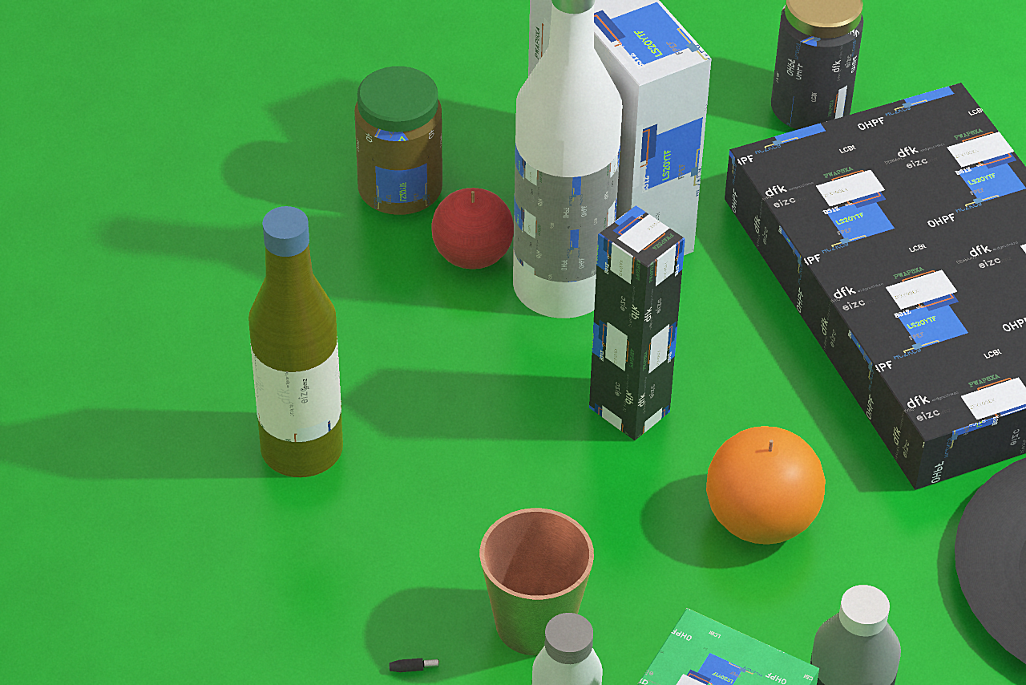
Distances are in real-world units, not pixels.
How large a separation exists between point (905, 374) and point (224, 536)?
49.9 cm

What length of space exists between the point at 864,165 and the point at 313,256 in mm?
431

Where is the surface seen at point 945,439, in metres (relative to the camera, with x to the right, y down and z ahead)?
(0.305, 0.069, 1.873)

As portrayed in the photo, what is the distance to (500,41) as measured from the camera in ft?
7.279

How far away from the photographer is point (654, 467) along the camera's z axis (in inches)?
75.48

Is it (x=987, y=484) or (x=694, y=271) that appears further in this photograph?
(x=694, y=271)

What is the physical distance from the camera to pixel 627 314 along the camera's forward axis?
184.6 centimetres

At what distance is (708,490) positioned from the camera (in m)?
1.854

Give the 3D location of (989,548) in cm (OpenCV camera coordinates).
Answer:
(33.3, 14.4, 185.8)

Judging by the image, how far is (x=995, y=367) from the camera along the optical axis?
1910 mm

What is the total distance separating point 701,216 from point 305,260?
0.428 m

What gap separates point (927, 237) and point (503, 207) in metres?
0.320

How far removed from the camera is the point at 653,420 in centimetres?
193.8

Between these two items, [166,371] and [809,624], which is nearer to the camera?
[809,624]

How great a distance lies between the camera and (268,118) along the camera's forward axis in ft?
7.065

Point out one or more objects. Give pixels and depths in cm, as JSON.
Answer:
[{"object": "jar", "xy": [398, 140], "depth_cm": 201.5}, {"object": "bottle", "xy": [858, 642], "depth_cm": 165.7}]

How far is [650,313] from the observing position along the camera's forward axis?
1.837m
